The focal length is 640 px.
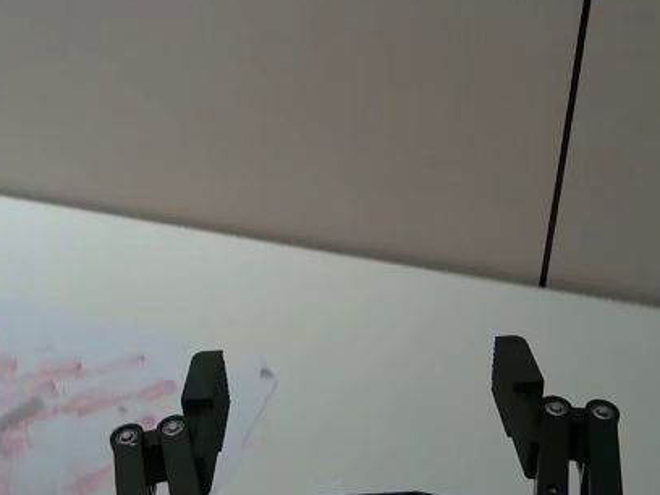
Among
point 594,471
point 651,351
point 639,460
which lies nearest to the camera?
point 594,471

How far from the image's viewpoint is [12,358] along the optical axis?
42.3 cm

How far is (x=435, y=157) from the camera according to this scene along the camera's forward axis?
464 millimetres

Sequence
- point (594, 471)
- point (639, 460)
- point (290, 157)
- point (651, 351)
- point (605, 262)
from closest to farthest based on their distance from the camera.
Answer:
1. point (594, 471)
2. point (639, 460)
3. point (651, 351)
4. point (605, 262)
5. point (290, 157)

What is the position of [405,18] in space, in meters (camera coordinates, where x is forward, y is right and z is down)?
(0.423, 0.051, -0.157)

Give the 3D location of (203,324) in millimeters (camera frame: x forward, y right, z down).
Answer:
(449, -88, 53)

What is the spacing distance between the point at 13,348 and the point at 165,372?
10.7 cm

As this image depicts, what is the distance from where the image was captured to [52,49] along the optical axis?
0.52 meters

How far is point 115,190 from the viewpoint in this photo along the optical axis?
0.57 meters

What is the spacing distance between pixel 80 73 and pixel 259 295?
9.66 inches

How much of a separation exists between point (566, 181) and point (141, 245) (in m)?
0.34

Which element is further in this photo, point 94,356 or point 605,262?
point 605,262

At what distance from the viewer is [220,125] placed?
1.663 feet

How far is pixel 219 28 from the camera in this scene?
0.47 metres

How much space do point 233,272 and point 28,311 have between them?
5.78 inches

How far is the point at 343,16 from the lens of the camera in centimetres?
43.5

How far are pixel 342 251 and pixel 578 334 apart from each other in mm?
193

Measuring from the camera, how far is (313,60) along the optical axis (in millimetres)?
458

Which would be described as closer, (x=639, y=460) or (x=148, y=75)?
(x=639, y=460)

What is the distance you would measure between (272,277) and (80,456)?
0.18 metres

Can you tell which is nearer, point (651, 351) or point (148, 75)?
point (651, 351)

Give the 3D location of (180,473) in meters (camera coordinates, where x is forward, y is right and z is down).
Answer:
(0.145, -0.033, 0.050)

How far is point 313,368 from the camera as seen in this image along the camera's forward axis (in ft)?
1.36
